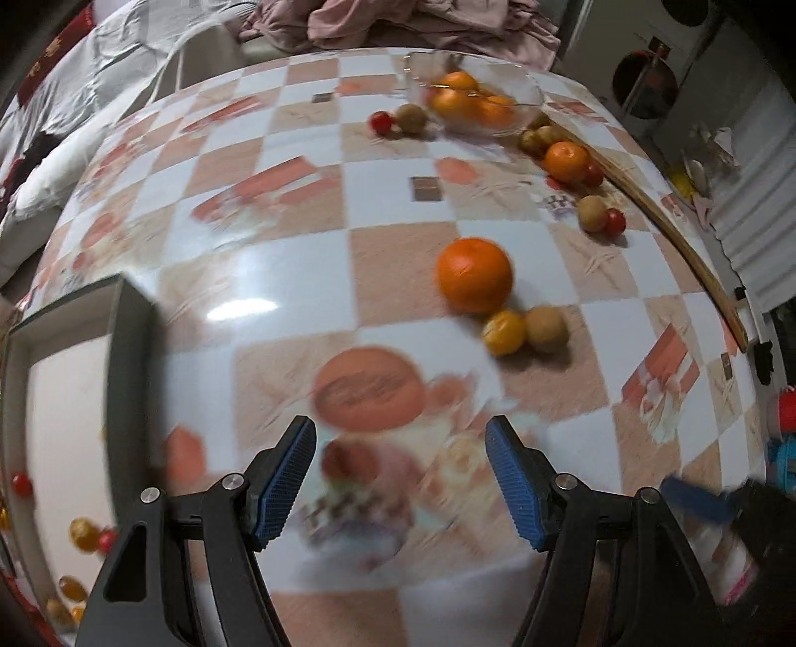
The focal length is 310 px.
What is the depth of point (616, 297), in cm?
16.9
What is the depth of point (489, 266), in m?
0.131
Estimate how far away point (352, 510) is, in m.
0.120
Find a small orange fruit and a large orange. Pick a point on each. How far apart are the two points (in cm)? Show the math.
Small orange fruit: pixel (504, 333), depth: about 13.7 cm
Large orange: pixel (473, 270), depth: about 13.1 cm
Offset across the image: about 3.2 cm
Depth offset = 13.7 - 13.1 = 0.6 cm
Straight-line distance = sqrt(offset across the image^2 + depth offset^2) = sqrt(3.2^2 + 0.6^2) = 3.3 cm
